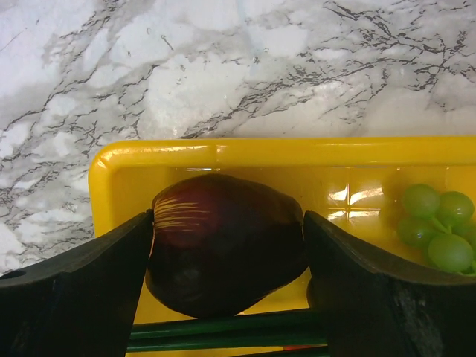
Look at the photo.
From the yellow tray located at (349, 180), how far is the dark purple vegetable located at (228, 243)?

9.5 cm

Hey, how wide's the dark purple vegetable located at (228, 243)?

6.9 cm

How far does the yellow tray located at (349, 180) lie from the point of view of this shot?

17.8 cm

Distance of the dark purple vegetable located at (228, 243) from the lens?

12.0 cm

